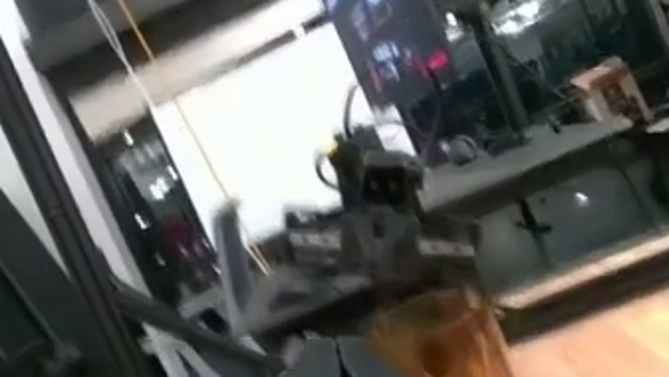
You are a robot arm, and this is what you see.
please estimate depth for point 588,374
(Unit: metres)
about 0.612 metres

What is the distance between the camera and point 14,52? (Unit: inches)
about 137.3 inches

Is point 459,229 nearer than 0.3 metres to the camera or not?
no

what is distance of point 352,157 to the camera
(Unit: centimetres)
about 67.2 centimetres

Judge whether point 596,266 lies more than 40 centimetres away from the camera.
yes

